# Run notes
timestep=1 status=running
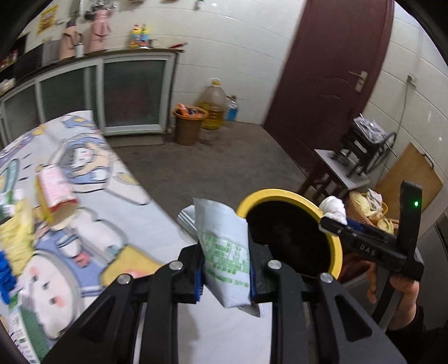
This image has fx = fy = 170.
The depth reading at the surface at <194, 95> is 155 centimetres.
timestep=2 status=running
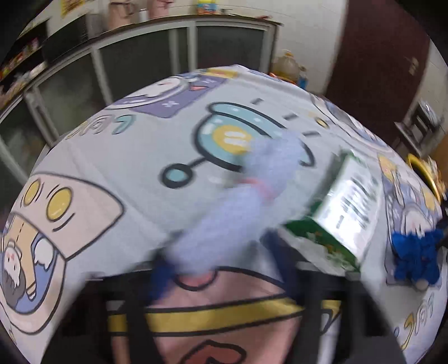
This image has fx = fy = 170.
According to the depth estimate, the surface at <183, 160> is 17 centimetres from the camera.
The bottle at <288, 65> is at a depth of 123 centimetres.
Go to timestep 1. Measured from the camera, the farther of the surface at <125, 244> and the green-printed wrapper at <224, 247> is the surface at <125, 244>.
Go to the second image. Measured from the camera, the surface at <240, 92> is 27 centimetres away.
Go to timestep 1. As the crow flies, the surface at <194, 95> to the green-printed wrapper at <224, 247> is 180 centimetres.
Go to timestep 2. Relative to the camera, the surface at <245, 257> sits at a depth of 12 centimetres.
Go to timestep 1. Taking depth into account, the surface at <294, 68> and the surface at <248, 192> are 143 centimetres apart.
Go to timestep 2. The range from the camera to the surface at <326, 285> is 6 centimetres.
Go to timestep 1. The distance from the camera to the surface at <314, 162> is 137 centimetres.
